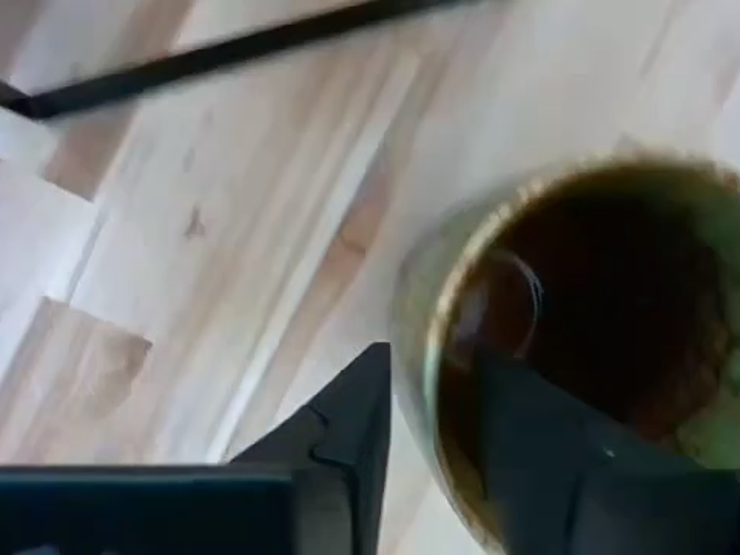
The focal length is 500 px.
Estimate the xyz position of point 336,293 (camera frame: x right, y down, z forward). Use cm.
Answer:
(-1.4, 0.7, 21.2)

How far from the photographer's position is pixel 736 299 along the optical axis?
0.121 m

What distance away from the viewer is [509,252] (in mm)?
203

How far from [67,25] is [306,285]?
0.430 feet

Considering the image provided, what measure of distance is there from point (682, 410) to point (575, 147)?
129 mm

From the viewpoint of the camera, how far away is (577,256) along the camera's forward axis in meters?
0.189

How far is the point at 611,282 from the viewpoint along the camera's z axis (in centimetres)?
17.8

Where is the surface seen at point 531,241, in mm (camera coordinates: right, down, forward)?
(66, -15, 200)

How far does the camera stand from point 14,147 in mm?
191

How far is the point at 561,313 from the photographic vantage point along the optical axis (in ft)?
0.661

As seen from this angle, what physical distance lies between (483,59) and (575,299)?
0.109 meters

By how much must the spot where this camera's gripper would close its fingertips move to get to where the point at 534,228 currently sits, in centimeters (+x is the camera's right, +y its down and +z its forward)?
(5.1, -3.9, 8.8)

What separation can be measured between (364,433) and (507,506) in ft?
0.098

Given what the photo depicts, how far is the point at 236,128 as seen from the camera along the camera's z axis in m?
0.201

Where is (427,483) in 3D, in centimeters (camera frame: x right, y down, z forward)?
(2.7, 9.4, 22.5)

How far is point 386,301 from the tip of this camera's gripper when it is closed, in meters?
0.107

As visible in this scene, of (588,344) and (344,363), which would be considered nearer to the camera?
(588,344)

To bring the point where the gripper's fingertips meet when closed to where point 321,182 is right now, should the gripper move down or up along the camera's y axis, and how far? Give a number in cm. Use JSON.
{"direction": "up", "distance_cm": 5.9}

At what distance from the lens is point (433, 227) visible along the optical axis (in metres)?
0.214

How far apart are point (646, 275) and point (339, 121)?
0.424 feet

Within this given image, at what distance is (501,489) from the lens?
3.26 inches

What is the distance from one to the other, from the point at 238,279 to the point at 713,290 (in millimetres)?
165

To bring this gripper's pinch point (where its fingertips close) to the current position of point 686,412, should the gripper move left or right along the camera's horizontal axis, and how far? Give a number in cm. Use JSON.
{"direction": "right", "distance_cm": 7.2}

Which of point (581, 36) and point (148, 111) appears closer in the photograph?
point (148, 111)

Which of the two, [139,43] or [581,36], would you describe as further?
[581,36]
